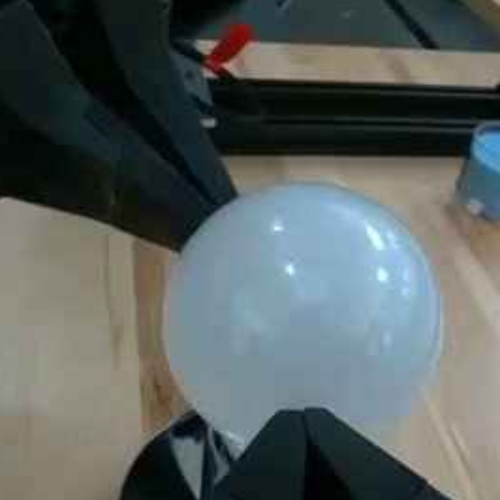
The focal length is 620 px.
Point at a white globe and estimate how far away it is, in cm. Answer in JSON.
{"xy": [303, 311], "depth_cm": 12.4}
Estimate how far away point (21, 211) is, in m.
0.346
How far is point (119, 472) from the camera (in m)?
0.241
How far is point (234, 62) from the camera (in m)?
0.505
